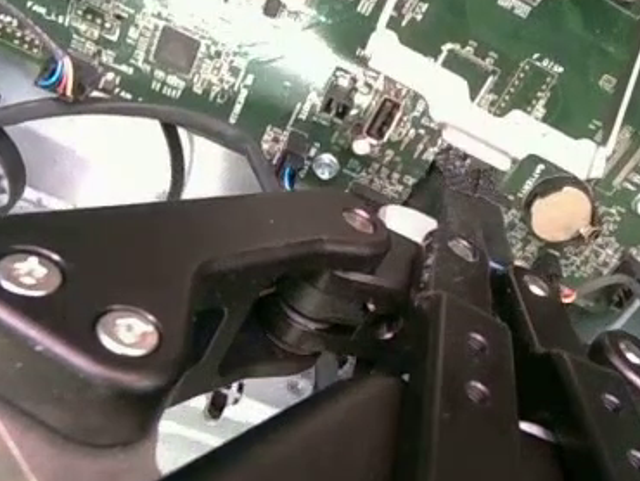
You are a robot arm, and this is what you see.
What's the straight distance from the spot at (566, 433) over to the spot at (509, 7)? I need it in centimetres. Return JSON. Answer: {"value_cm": 12.8}
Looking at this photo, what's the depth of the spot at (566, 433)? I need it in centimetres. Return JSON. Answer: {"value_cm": 8.7}
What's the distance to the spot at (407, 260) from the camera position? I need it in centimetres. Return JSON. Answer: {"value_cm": 12.3}
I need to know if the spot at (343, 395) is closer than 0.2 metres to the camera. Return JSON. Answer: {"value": true}
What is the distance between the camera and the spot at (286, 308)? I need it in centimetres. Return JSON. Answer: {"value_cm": 11.0}
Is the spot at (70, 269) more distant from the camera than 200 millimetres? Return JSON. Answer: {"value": false}
